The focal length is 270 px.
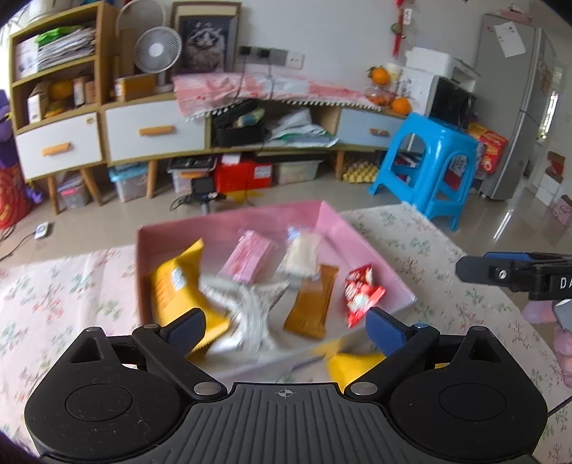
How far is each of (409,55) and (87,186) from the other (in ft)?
5.672

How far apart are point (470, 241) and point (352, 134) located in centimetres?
79.1

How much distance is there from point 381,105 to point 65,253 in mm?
1558

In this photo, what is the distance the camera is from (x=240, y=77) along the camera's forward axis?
846mm

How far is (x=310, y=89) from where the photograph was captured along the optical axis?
94.8 cm

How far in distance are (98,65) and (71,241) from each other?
618 mm

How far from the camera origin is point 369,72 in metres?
1.160

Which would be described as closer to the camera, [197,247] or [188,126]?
[197,247]

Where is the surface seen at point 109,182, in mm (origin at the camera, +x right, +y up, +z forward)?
(-747, 270, 924)

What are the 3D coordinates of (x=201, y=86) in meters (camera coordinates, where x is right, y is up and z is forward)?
(-0.296, 0.558, 0.776)

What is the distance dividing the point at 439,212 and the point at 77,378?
3.970ft

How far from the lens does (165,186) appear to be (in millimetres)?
1036

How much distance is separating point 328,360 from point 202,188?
29.18 inches

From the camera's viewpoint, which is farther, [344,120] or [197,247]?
[344,120]

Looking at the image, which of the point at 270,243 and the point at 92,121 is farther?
the point at 92,121

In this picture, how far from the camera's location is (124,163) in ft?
2.675

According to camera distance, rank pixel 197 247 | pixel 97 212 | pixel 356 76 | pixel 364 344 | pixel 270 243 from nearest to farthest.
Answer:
pixel 364 344 → pixel 197 247 → pixel 270 243 → pixel 97 212 → pixel 356 76

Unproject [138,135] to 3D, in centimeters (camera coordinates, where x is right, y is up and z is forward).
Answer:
(-51.7, 39.0, 76.8)

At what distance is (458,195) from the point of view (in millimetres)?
1052

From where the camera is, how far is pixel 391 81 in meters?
1.177

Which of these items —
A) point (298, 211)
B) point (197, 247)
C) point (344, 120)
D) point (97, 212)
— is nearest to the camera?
point (197, 247)

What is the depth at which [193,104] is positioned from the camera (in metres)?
0.779

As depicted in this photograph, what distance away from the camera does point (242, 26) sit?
851 millimetres
